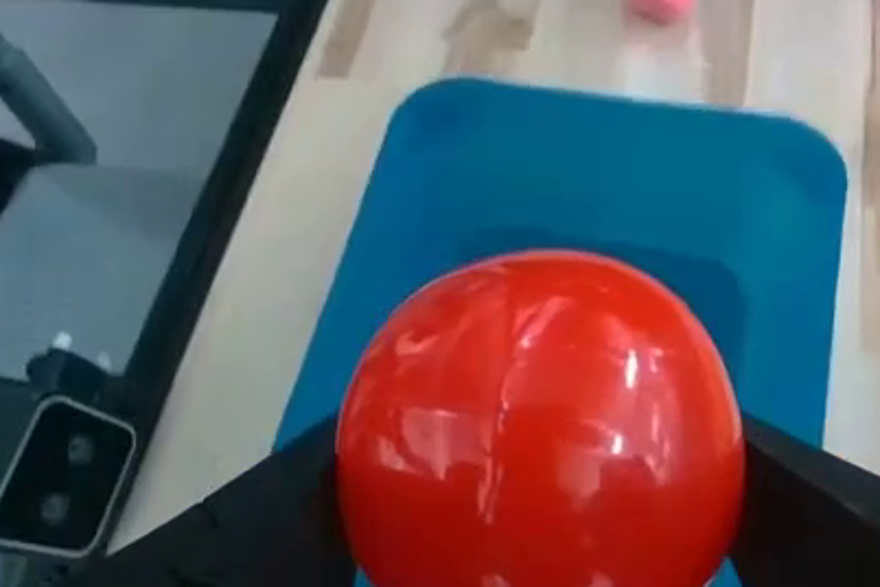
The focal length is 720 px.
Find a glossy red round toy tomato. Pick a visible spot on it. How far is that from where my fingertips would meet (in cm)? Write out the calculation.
Where the fingertips would meet: at (557, 441), depth ≈ 10.9 cm
Glossy red round toy tomato: at (543, 450), depth ≈ 8.0 cm
Forward = object depth - fingertip depth = 8.0 - 10.9 = -2.9 cm
Right of the fingertips ≈ -0.4 cm
Down from the fingertips ≈ -0.4 cm
Total distance = sqrt(forward^2 + right^2 + down^2) = sqrt((-2.9)^2 + (-0.4)^2 + (-0.4)^2) = 3.0 cm
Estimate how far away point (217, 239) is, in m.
0.281
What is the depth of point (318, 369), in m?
0.189
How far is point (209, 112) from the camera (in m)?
0.342
